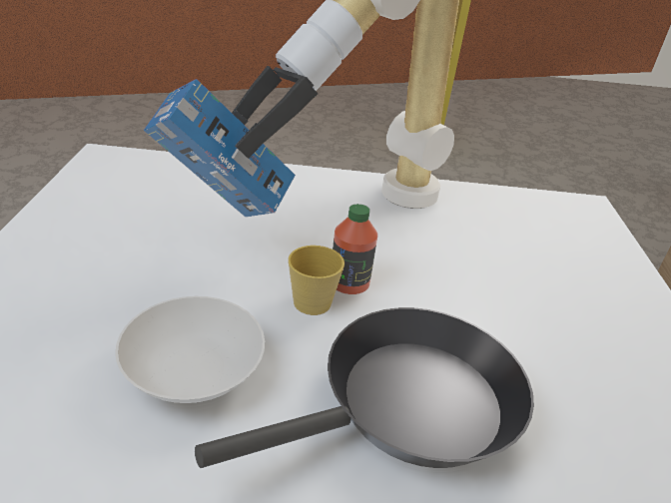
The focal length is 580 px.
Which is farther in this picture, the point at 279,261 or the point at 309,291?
the point at 279,261

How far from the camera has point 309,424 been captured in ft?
1.966

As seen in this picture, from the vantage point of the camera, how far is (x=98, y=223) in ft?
3.150

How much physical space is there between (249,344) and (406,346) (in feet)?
0.698

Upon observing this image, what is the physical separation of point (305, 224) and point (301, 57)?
0.333 metres

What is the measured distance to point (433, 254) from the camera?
978mm

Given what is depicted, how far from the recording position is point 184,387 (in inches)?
26.87

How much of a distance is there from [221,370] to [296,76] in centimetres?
39.6

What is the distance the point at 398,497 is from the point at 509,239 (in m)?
0.576

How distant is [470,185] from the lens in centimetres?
120.5

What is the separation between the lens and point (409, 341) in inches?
30.97

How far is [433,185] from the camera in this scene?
111.3 centimetres

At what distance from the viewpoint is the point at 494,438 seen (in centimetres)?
67.0

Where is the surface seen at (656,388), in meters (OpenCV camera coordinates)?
(0.414, 0.178, 0.771)

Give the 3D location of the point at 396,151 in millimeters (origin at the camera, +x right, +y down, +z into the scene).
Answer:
(114, -187, 1083)

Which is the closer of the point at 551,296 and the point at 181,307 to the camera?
the point at 181,307

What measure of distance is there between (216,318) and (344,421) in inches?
9.21

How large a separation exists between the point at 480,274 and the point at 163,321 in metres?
0.504

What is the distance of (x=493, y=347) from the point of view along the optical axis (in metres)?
0.749

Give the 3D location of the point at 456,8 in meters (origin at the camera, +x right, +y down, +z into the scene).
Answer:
(0.190, -0.383, 0.921)

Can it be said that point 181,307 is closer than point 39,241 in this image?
Yes
